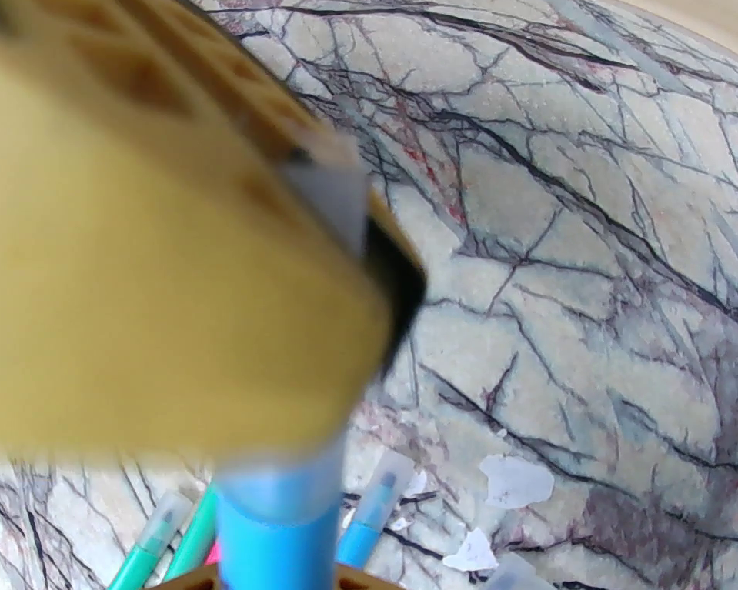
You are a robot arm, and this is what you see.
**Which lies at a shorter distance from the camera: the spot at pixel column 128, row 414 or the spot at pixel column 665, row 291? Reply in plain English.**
Pretty sure it's the spot at pixel column 128, row 414.

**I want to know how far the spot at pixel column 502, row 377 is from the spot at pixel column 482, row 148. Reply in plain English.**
Somewhere around 0.142 m.

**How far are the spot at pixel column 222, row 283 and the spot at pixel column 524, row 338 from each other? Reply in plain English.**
I'd say 0.227 m.

